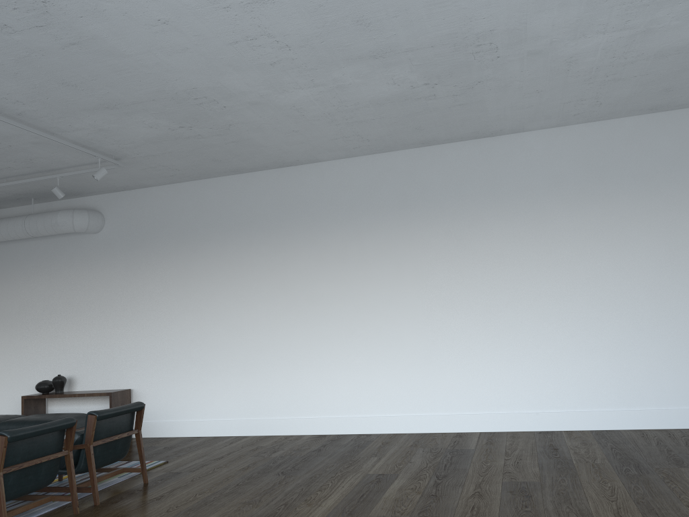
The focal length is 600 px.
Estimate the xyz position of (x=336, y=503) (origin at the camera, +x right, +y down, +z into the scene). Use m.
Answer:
(-0.06, 1.71, 4.17)

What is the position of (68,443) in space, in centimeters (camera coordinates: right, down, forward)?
(-203, 136, 439)

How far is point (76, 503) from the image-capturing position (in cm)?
433

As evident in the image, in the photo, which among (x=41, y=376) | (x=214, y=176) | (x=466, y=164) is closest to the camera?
(x=466, y=164)

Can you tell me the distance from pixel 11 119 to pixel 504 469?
5.15 m

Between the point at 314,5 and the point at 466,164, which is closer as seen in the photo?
the point at 314,5

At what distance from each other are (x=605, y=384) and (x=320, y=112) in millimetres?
3980

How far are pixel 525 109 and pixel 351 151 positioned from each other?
1986 millimetres

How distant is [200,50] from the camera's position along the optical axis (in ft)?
13.8

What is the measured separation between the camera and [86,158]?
6499 mm

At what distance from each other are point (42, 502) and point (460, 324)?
4.28 m

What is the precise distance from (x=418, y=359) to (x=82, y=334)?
4.52 metres

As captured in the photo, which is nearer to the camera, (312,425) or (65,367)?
(312,425)

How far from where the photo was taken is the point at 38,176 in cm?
704

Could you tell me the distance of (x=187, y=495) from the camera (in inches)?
182

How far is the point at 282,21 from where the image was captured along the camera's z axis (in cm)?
391

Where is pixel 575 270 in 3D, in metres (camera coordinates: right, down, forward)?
(2.45, 0.13, 6.32)

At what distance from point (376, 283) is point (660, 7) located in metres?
3.91

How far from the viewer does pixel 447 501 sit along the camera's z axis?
404 cm

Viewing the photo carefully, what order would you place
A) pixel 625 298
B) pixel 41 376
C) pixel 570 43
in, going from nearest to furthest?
pixel 570 43 < pixel 625 298 < pixel 41 376

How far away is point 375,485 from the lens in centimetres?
456

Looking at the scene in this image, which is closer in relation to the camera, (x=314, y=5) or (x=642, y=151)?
(x=314, y=5)

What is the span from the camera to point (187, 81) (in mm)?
4716
